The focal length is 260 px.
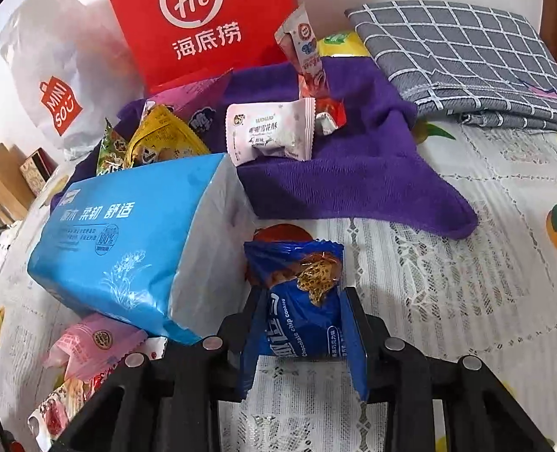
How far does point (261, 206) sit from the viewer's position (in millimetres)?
162

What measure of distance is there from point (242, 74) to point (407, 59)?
19.3 centimetres

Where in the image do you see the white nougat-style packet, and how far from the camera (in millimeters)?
[271,131], 181 millimeters

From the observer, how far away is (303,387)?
0.103 metres

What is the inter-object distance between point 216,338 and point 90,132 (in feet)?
1.421

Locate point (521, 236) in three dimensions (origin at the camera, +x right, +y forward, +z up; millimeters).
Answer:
(153, 114, -6)

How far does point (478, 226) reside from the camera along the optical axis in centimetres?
12.8

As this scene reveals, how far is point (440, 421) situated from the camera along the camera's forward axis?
72 millimetres

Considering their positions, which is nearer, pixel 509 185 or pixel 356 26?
pixel 509 185

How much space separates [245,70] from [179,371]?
0.320 metres

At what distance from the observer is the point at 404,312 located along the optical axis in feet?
0.370

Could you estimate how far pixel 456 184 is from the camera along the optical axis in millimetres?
151

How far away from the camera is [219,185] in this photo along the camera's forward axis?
0.121 meters

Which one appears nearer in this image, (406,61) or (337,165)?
(337,165)

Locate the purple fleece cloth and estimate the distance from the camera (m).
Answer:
(341, 176), 0.135 m

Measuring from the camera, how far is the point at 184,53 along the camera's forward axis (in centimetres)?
27.3

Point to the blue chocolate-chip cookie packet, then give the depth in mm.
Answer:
(299, 291), 110 mm

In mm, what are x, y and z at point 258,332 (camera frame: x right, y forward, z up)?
(-8, 94, -40)

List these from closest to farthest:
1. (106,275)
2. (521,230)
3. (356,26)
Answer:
(106,275), (521,230), (356,26)

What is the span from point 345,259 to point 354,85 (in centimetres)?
19.2
